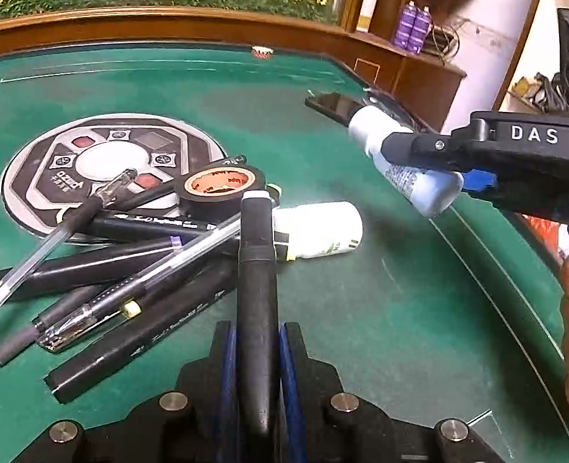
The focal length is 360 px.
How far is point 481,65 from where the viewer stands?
4.570 ft

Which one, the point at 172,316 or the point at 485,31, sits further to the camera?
the point at 485,31

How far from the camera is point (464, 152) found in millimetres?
150

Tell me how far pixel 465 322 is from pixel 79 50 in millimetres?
683

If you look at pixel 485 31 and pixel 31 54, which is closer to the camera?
pixel 31 54

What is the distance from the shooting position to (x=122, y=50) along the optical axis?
528 mm

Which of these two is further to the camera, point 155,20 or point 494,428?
point 155,20

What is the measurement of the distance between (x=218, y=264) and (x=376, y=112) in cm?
14.1

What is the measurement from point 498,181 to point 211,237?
0.584 ft

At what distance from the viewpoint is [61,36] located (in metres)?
0.934

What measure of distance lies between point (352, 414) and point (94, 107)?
1.306 feet

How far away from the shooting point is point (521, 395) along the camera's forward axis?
188mm

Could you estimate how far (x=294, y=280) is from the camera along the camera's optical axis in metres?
0.223

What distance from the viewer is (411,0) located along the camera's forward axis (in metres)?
1.297

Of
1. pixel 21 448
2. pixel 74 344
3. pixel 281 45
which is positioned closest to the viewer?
pixel 21 448

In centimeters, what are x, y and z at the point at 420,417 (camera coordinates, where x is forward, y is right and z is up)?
(16.8, 7.6, -10.0)

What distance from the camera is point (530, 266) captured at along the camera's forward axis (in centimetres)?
30.4

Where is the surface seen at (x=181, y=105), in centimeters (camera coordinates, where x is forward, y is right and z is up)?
(38.4, -11.7, 14.6)

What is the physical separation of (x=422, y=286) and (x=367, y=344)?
76 millimetres

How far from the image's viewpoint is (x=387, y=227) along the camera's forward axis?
290 mm

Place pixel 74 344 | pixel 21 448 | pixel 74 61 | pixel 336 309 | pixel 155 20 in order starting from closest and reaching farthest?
pixel 21 448
pixel 74 344
pixel 336 309
pixel 74 61
pixel 155 20

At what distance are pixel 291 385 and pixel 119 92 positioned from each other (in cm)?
42.3

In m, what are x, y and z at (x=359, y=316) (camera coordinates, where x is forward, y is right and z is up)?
(0.213, 0.046, -0.052)
